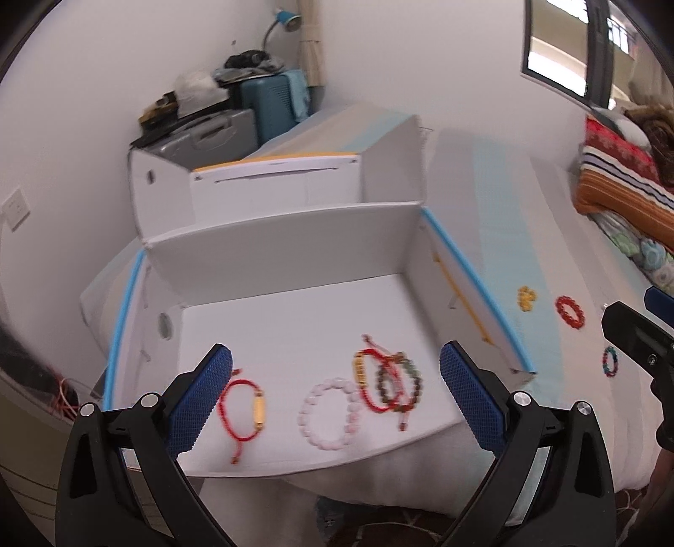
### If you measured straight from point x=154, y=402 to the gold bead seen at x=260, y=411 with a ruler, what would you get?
8.0 inches.

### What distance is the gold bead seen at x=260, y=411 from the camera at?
9.3 inches.

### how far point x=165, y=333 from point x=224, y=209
10.9 inches.

